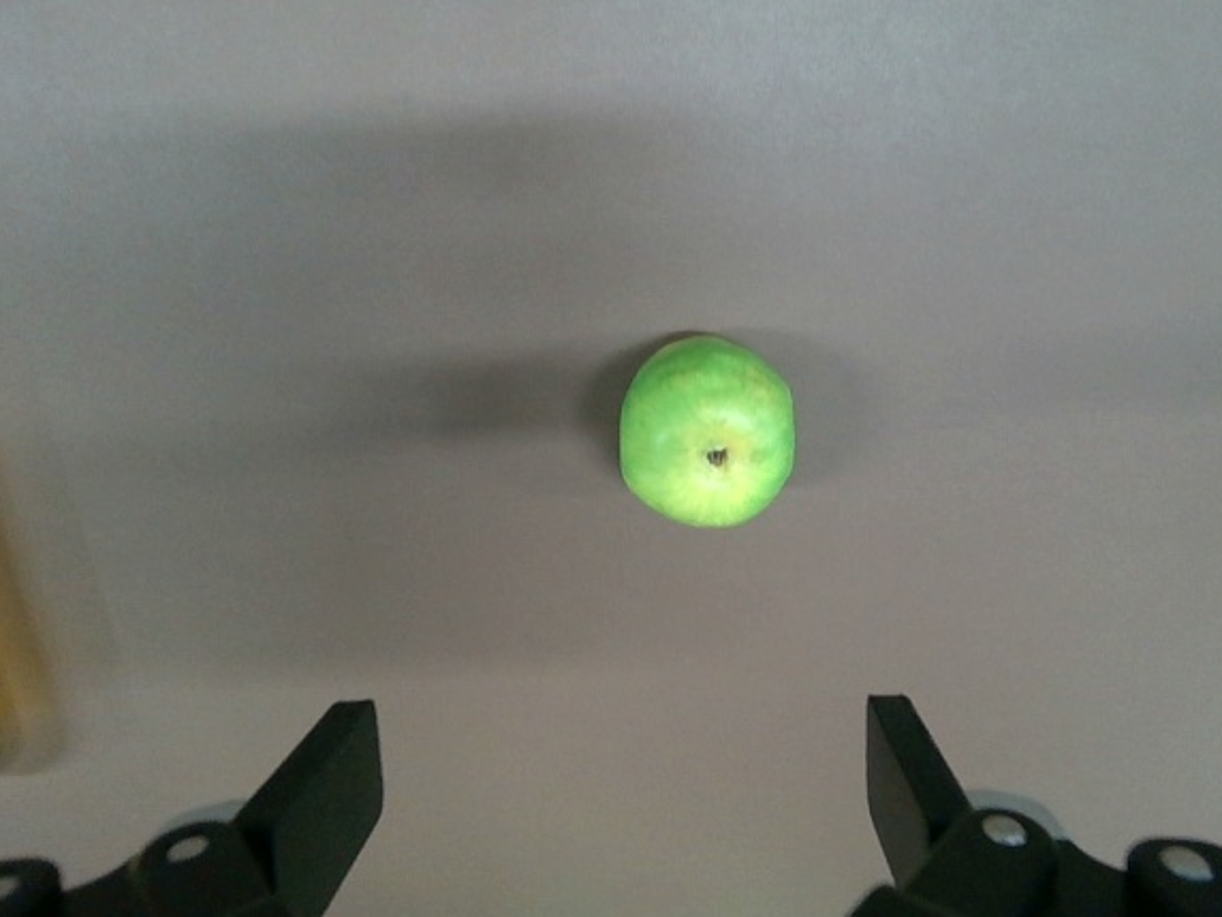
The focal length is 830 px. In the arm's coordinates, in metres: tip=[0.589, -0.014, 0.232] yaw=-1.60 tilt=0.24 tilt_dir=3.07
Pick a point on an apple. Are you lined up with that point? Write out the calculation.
Apple: at (708, 420)
Going straight down, the gripper lands at: (650, 402)
Gap right in the image ≈ 0.022 m
Gap up in the image ≈ -0.004 m
Image right, in the arm's axes = (cos(yaw), sin(yaw)) = (cos(-1.60), sin(-1.60)) = (-0.029, -1.000)
Image up, in the arm's axes = (-sin(yaw), cos(yaw)) = (1.000, -0.029)
Move = gap right × image right + gap up × image up = 0.022 × (-0.029, -1.000) + (-0.004) × (1.000, -0.029) = (-0.005, -0.022) m
Goal = tip + move = (0.589, -0.014) + (-0.005, -0.022) = (0.584, -0.036) m
Length of the move = √((-0.005)² + (-0.022)²) = 0.023 m
Lined up (within 0.02 m)? 0.023 ≥ 0.02, so no
